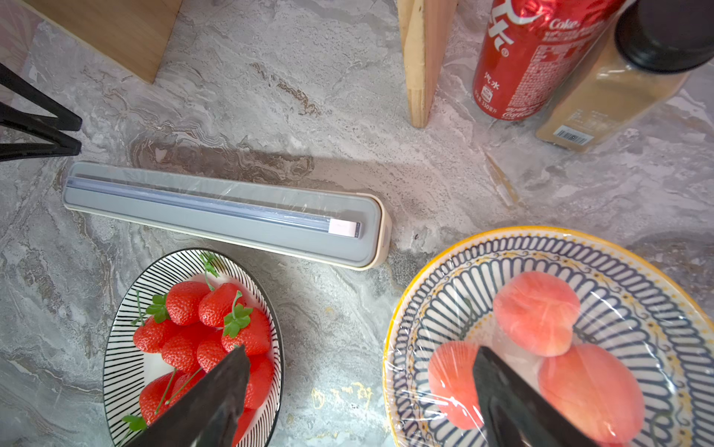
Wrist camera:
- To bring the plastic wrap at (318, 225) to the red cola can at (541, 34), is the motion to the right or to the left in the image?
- right
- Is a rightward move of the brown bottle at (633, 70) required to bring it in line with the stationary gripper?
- no
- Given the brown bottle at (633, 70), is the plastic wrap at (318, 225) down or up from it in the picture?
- down
